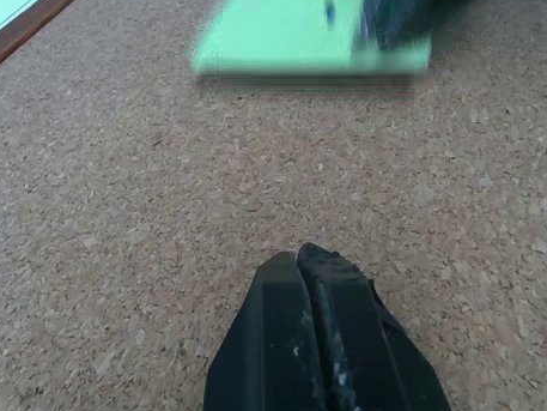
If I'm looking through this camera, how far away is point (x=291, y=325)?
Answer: 6.9 cm.
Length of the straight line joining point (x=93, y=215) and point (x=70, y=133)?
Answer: 4.3 cm.
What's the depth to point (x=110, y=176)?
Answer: 13.8 cm.
